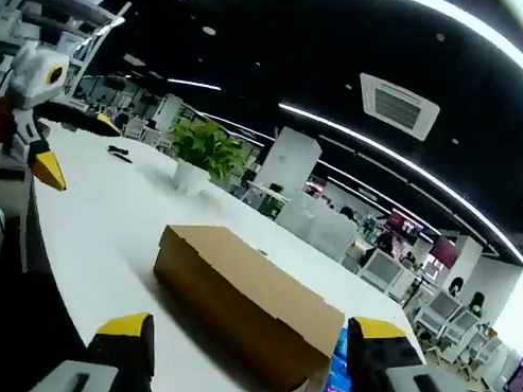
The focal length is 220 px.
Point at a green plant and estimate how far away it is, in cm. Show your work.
Pixel: (203, 145)
Edges: (197, 167), (219, 128)
Size in pixels = √((219 − 197)² + (167 − 128)²) = 45 px
Real size ≈ 18.6 cm
Distance from the camera = focal length × real size / size in pixels = 220 × 18.6 / 45 = 90.9 cm
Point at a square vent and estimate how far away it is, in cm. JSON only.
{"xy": [389, 103], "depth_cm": 195.0}
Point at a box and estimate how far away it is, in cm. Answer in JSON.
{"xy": [279, 326], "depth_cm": 23.3}
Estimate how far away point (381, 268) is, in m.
2.202
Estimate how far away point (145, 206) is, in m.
0.596
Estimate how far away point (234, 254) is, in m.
0.357
